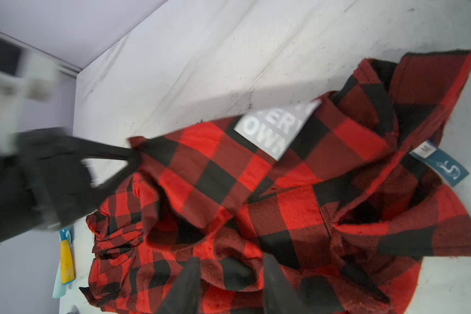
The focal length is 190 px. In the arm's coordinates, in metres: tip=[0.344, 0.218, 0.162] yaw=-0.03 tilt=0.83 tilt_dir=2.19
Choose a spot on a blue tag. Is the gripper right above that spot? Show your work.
Blue tag: at (438, 162)
Spot straight below the gripper: (295, 225)
Error right in the picture ≈ 0.118 m
Error up in the picture ≈ 0.056 m
Picture right, in the arm's axes = (cos(yaw), sin(yaw)) = (cos(-0.03), sin(-0.03)) = (1.000, -0.030)
Picture up, in the arm's axes = (-sin(yaw), cos(yaw)) = (0.030, 1.000)
Move = error right * picture right + error up * picture up = 0.118 * (1.000, -0.030) + 0.056 * (0.030, 1.000) = (0.120, 0.052) m
Goal = tip + move = (0.344, 0.218) + (0.120, 0.052) = (0.464, 0.270) m
Distance to move = sqrt(0.120^2 + 0.052^2) = 0.131 m
Lined up (within 0.02 m)? 0.131 >= 0.02, so no
